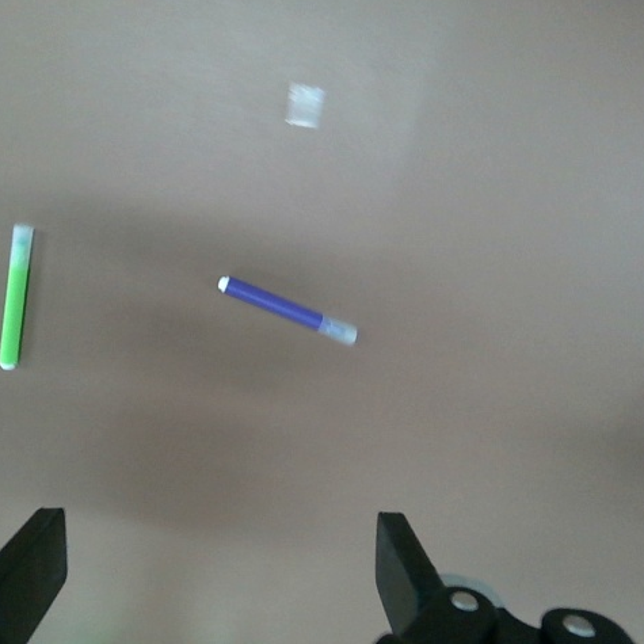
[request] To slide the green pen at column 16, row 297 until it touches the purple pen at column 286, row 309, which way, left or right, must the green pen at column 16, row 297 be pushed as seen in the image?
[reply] right
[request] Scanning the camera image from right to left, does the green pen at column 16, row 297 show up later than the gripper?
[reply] yes
